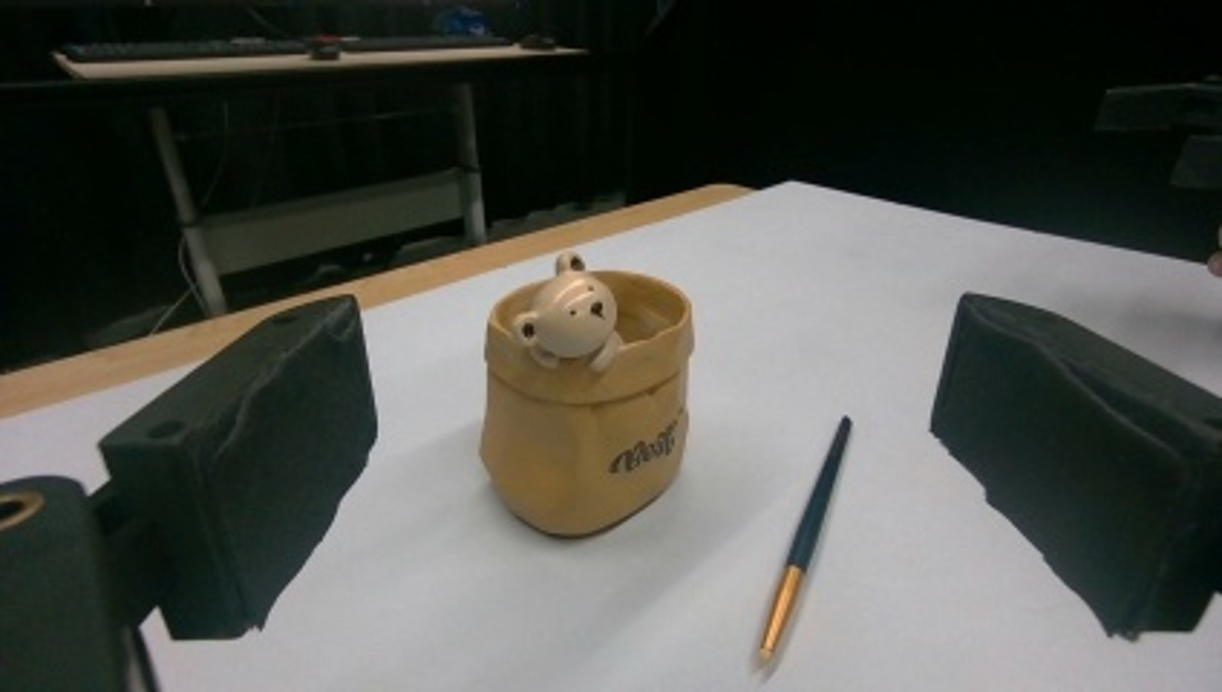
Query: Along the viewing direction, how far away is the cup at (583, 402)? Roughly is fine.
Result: Looks like 21 cm.
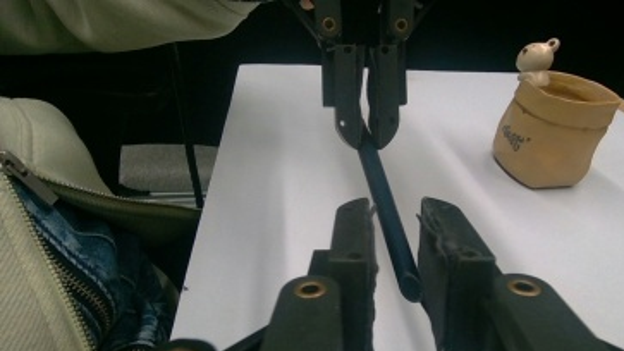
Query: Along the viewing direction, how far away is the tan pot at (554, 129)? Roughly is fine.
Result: Looks like 28 cm.
